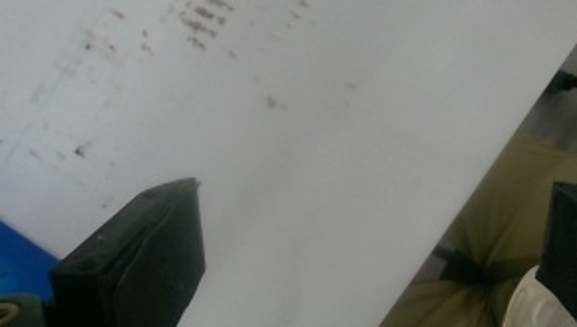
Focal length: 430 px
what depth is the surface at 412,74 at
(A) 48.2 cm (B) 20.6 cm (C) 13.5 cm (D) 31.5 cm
(D)

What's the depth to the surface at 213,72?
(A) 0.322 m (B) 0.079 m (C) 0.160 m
(A)

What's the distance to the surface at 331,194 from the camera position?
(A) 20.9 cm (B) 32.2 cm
(B)

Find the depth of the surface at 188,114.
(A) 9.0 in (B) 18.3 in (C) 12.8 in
(C)

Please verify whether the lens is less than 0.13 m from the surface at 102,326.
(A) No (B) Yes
(B)

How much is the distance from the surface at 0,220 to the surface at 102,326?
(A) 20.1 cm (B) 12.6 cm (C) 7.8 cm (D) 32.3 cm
(D)

